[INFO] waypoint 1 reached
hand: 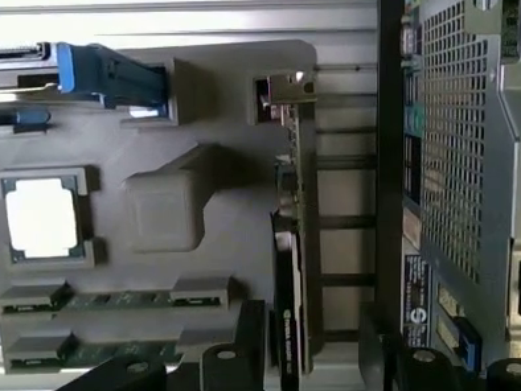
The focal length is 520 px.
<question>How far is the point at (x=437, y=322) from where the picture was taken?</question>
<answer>0.300 metres.</answer>
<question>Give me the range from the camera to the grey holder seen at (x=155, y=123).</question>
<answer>It's 0.288 metres away.</answer>
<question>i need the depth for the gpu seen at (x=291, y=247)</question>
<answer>That's 0.263 metres.</answer>
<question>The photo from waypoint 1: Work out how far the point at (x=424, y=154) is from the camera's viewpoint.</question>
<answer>I'd say 0.271 metres.</answer>
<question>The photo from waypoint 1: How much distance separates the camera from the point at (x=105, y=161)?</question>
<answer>Estimated at 0.334 metres.</answer>
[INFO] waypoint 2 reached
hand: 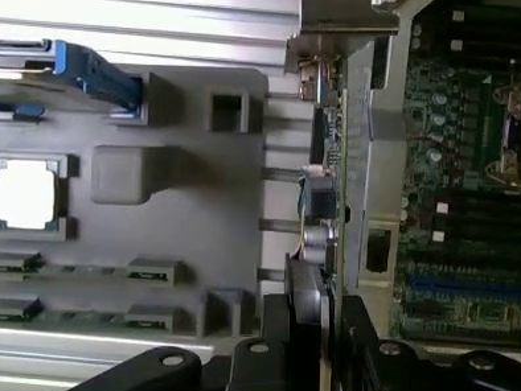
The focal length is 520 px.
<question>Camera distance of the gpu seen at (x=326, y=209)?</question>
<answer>It's about 0.154 metres away.</answer>
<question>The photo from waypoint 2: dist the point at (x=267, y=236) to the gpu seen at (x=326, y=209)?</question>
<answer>~0.258 metres</answer>
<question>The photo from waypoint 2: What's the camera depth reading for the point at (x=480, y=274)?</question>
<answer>Looks like 0.385 metres.</answer>
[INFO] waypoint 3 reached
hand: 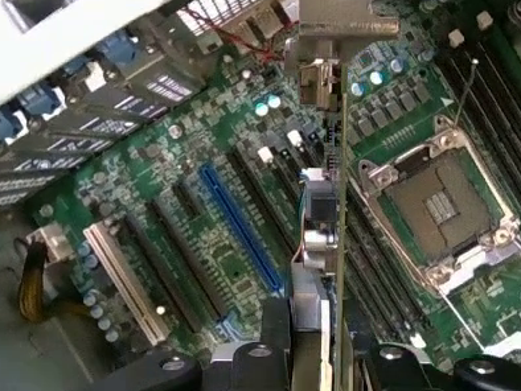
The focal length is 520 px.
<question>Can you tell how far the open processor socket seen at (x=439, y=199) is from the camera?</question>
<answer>Depth: 0.328 metres.</answer>
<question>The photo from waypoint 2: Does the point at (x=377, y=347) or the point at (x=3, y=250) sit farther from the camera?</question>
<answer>The point at (x=3, y=250) is further away.</answer>
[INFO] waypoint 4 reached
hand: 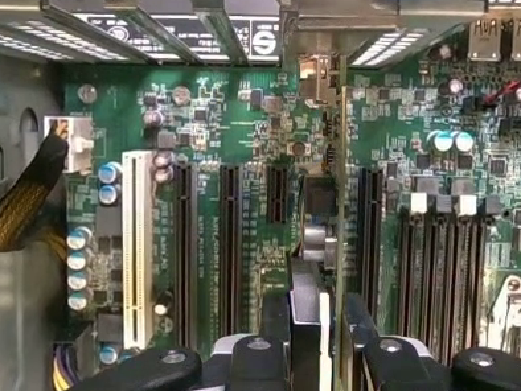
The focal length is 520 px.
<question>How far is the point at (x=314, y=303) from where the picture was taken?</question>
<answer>Maybe 0.141 metres.</answer>
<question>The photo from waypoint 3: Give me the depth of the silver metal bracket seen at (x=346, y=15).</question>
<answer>Roughly 0.122 metres from the viewpoint.</answer>
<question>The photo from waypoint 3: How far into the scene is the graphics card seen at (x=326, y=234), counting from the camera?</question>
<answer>I'd estimate 0.151 metres.</answer>
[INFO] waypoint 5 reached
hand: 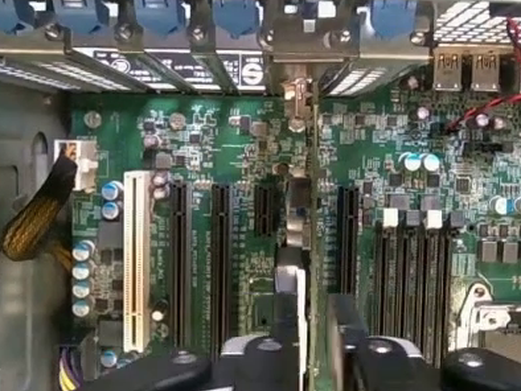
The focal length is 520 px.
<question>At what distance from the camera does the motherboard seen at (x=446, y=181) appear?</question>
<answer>Its depth is about 0.255 metres.</answer>
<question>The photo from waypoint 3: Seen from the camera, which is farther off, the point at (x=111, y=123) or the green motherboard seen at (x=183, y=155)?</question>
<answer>Looks like the green motherboard seen at (x=183, y=155).</answer>
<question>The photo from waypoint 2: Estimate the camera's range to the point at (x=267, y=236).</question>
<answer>Depth: 0.410 metres.</answer>
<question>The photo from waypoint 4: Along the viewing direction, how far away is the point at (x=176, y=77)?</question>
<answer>Around 0.229 metres.</answer>
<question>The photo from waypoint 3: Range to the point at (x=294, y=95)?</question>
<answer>0.330 metres, roughly.</answer>
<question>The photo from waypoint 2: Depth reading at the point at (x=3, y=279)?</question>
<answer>Roughly 0.384 metres.</answer>
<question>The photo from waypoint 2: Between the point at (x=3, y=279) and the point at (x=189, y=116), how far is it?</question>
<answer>The distance is about 0.181 metres.</answer>
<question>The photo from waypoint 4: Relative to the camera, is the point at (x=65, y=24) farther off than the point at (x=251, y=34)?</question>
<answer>no</answer>
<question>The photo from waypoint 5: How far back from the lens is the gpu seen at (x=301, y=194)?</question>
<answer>I'd estimate 0.197 metres.</answer>
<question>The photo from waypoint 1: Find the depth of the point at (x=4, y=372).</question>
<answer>Roughly 0.334 metres.</answer>
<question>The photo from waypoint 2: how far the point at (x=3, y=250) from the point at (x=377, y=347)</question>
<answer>~0.366 metres</answer>
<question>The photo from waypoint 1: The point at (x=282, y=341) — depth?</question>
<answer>Looks like 0.273 metres.</answer>
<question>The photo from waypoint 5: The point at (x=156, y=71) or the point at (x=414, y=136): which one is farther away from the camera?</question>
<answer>The point at (x=414, y=136) is further away.</answer>
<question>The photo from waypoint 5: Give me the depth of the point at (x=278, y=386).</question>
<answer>Maybe 0.097 metres.</answer>
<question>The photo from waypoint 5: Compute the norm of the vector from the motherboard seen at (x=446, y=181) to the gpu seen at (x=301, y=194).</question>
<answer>Straight line: 0.096 metres.</answer>
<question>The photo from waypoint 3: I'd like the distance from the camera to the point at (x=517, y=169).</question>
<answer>It's roughly 0.324 metres from the lens.</answer>
